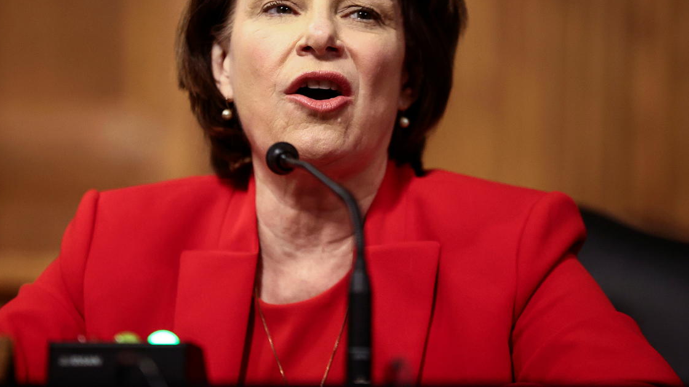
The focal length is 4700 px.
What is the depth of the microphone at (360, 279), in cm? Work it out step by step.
Edges: (282, 142), (369, 383)
Real span across the view ≈ 16.3 cm
Span in the image = √((369 - 282)² + (383 - 142)²) = 256 px
Distance from the camera = focal length × real span / span in the image = 4700 × 16.3 / 256 = 299.3 cm
